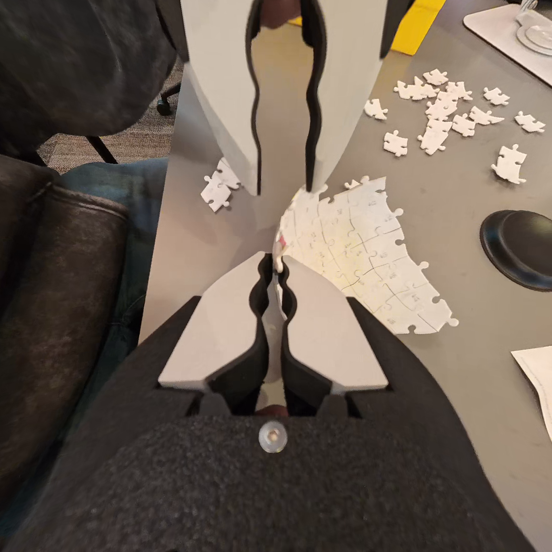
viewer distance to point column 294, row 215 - 0.141 m.
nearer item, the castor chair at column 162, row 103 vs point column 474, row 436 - Point column 474, row 436.
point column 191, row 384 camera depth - 0.063 m.
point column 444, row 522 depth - 0.039 m.
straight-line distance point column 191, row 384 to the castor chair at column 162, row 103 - 1.563 m.
